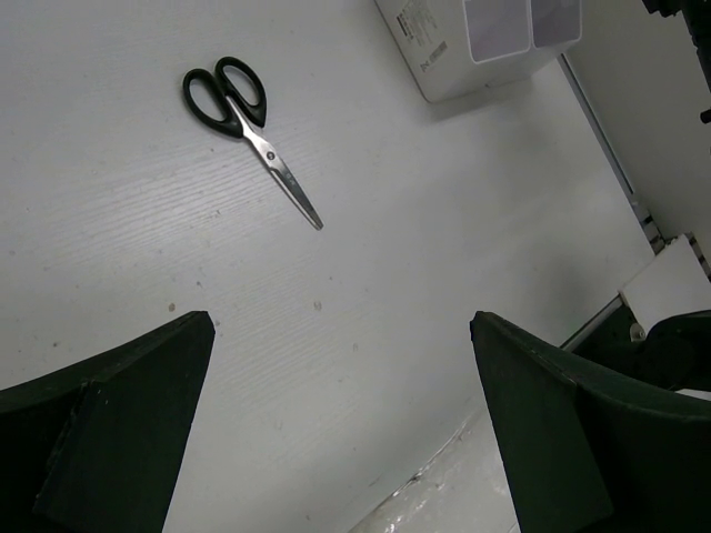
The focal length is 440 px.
In this picture, how far from the camera is the point at (224,401)? Answer: approximately 30.2 centimeters
Which object, the point at (91,459) or the point at (337,488), has more distance to the camera? Answer: the point at (337,488)
What's the distance from my viewpoint to the point at (232,288)? Answer: approximately 32.1 centimeters
From where this photo was taken, how far away is the point at (83,269)? Answer: approximately 28.1 centimeters
